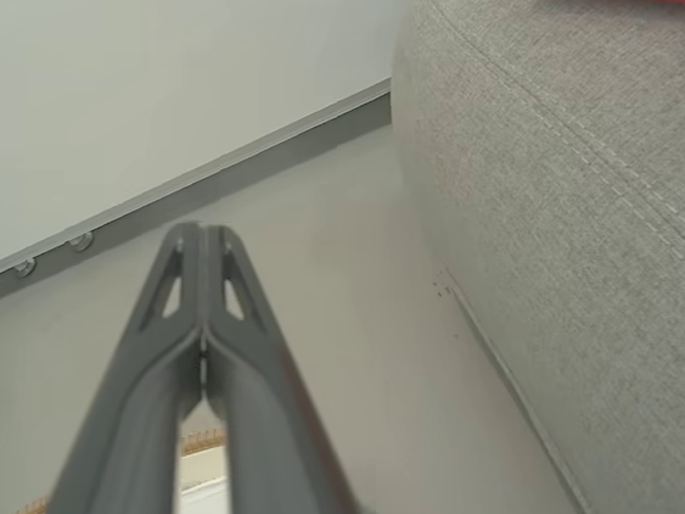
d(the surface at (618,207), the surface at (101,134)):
61.7 centimetres
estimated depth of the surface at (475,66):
35.1 centimetres
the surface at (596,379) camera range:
27.7 centimetres
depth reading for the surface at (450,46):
37.2 centimetres
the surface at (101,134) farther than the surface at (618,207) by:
44.8 centimetres
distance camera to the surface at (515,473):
49.9 centimetres
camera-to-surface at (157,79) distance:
68.9 centimetres
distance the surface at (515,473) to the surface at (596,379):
25.0 centimetres
